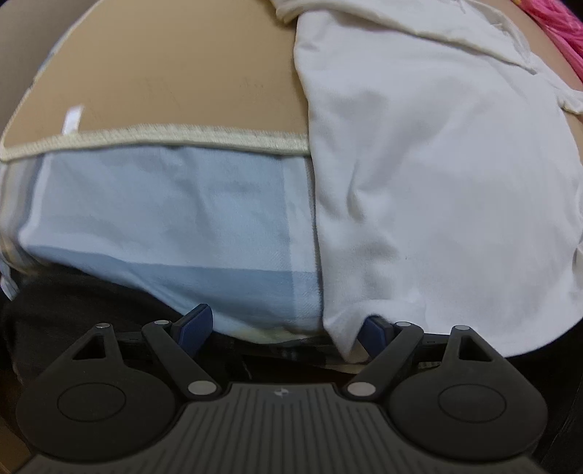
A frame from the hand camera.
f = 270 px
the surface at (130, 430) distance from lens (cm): 4.1
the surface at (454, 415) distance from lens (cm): 4.5
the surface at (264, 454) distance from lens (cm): 4.1
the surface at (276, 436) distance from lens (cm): 4.6
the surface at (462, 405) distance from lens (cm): 4.8
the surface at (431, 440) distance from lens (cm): 4.0
